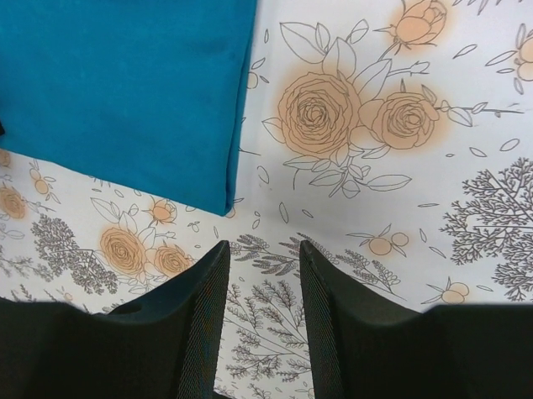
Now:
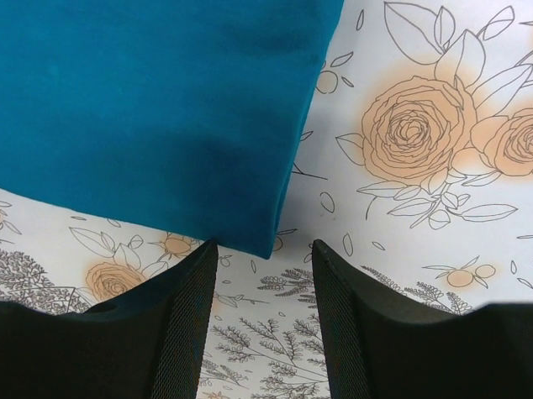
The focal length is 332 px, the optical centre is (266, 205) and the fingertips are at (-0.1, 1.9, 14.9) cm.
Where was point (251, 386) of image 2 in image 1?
[225, 356]
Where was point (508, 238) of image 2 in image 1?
[410, 206]
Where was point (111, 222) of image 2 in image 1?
[117, 193]
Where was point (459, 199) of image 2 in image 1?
[362, 170]
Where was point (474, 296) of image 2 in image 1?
[397, 265]
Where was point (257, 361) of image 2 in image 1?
[227, 328]
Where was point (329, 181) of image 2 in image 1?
[262, 157]
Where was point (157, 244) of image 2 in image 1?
[148, 211]
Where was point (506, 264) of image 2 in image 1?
[416, 232]
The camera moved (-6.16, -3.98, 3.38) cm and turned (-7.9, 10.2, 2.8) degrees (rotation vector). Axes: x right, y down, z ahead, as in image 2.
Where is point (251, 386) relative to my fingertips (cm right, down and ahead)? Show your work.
In image 1: (225, 356)
Lens distortion: small
Corrected for the turn = (225, 356) rotated by (7.9, -10.2, -2.8) degrees = (173, 311)
Disparity in x = 173 - 251 = -78 px
Pixels from centre = 173 - 266 = -93 px
Depth = (focal length · move right - pixels from centre · move ahead) / disparity = (332 · (-6.16) - (-93) · 3.38) / (-78) = (-2045.12 - (-314.34)) / (-78) = -1730.78 / (-78) = 22.2 cm
Right of the camera = (x - centre x) · depth / focal length = (251 - 266) · 22.2 / 332 = -1.0 cm
Down from the camera = (y - centre y) · depth / focal length = (386 - 205) · 22.2 / 332 = 12.1 cm
Offset = (right, down, depth) - fingertips = (-1.0, 12.1, 22.2) - (-0.1, 1.9, 14.9) = (-0.9, 10.2, 7.3) cm
Between the fingers? no
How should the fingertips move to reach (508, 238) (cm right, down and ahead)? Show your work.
In image 1: (410, 206)
Lens distortion: small
Corrected for the turn = (410, 206) rotated by (7.9, -10.2, -2.8) degrees = (344, 156)
Disparity in x = 344 - 508 = -164 px
Pixels from centre = 344 - 266 = 78 px
Depth = (focal length · move right - pixels from centre · move ahead) / disparity = (332 · (-6.16) - 78 · 3.38) / (-164) = (-2045.12 - 263.64) / (-164) = -2308.76 / (-164) = 14.1 cm
Right of the camera = (x - centre x) · depth / focal length = (508 - 266) · 14.1 / 332 = 10.3 cm
Down from the camera = (y - centre y) · depth / focal length = (238 - 205) · 14.1 / 332 = 1.4 cm
Offset = (right, down, depth) - fingertips = (10.3, 1.4, 14.1) - (-0.1, 1.9, 14.9) = (10.4, -0.5, -0.8) cm
Between the fingers? no
